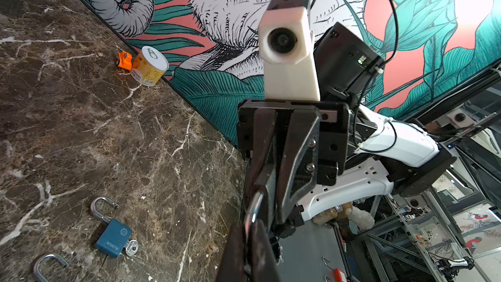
is the silver padlock shackle @ (53,255) right of my fingertips? Write 1 for yes and 0 for no. 0
Name the horizontal direction in the image that the blue padlock @ (113,240) should be moved to align with the gripper. right
